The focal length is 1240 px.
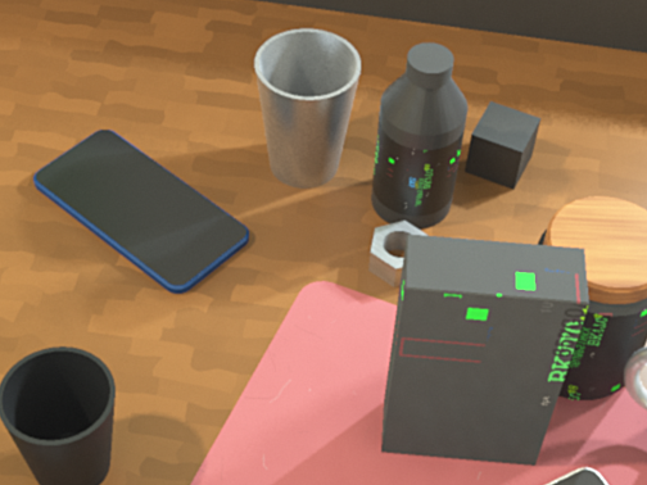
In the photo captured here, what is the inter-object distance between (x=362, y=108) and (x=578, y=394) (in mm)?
301

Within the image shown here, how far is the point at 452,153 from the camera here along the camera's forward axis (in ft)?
2.77

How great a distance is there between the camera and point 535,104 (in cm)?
98.2

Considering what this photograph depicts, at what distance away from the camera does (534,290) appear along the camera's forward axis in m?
0.65

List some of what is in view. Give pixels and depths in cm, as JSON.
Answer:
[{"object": "phone", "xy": [141, 211], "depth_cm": 88.2}, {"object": "bottle", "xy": [419, 140], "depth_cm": 82.3}, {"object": "box", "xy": [480, 347], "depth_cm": 67.8}]

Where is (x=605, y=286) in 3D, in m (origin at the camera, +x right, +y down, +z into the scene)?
(0.161, 0.025, 0.715)

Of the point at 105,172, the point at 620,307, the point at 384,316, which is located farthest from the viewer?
the point at 105,172

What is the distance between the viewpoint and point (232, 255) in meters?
0.87

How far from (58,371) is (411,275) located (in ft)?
0.74

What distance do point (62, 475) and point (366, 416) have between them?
0.20 m

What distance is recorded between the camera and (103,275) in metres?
0.85

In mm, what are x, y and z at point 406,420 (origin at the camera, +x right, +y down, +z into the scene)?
(49, 106, 739)

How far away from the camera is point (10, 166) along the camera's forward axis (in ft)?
3.01

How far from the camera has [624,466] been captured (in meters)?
0.77

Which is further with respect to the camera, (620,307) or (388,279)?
(388,279)

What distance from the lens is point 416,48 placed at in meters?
0.81

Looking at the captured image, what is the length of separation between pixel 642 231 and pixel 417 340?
0.538 ft

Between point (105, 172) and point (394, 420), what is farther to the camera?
point (105, 172)
